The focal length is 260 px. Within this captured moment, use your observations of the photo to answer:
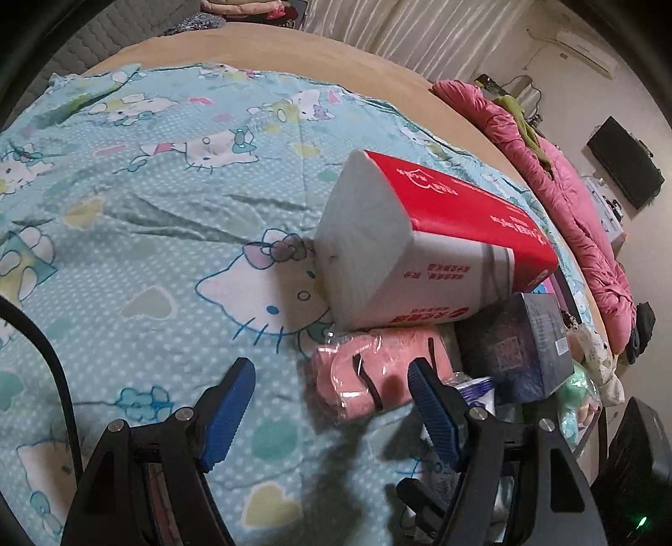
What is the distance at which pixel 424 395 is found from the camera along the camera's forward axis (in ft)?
0.312

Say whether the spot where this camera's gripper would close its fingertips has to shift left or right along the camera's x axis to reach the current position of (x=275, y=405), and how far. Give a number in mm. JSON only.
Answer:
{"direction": "left", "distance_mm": 27}

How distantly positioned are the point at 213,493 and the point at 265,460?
0.031 meters

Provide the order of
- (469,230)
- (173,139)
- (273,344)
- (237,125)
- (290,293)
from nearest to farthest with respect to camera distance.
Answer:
1. (469,230)
2. (273,344)
3. (290,293)
4. (173,139)
5. (237,125)

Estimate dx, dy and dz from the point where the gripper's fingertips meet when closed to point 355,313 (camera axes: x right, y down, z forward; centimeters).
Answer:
(1.2, -2.5, 0.1)

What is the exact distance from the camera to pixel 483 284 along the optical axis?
13.1 cm

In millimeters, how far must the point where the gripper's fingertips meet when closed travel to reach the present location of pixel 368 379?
23

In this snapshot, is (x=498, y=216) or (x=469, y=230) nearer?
(x=469, y=230)

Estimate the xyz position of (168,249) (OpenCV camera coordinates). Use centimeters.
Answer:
(-10.0, -2.7, 13.1)

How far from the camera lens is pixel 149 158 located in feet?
0.479

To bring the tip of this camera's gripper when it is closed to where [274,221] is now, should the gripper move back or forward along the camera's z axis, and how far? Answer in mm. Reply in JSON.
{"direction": "forward", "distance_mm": 39}

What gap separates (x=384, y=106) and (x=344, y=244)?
1.366 feet

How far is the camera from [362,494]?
0.354ft

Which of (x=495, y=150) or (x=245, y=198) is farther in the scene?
(x=495, y=150)

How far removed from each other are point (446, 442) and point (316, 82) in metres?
0.501

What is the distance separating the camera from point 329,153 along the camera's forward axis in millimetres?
245

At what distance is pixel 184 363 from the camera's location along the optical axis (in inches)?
4.08

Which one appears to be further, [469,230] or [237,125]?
[237,125]

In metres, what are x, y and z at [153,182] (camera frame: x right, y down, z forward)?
(-0.128, -0.080, 0.138)

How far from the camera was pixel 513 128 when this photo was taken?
0.664 meters

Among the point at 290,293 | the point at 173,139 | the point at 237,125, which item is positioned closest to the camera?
the point at 290,293

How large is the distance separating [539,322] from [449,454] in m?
0.128

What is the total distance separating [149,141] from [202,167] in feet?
0.253

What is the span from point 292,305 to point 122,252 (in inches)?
4.48

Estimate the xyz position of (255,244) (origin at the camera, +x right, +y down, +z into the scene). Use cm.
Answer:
(-5.0, -3.1, 15.6)

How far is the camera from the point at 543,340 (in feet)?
0.419

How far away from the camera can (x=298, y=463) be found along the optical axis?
10.4 cm
